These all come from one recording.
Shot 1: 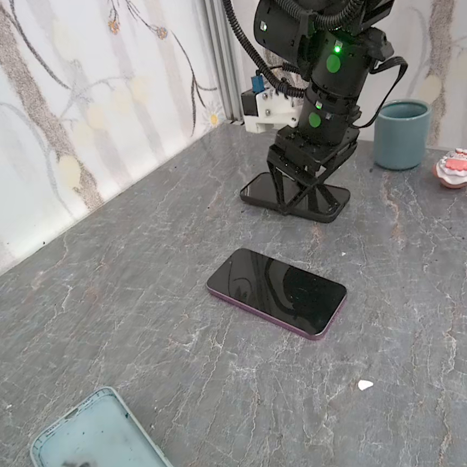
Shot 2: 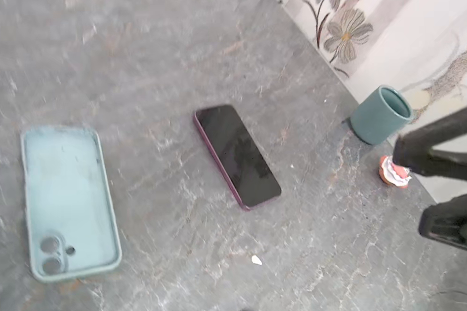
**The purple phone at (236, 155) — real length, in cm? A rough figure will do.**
14

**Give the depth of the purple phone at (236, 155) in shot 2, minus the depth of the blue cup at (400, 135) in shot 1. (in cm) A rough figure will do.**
-9

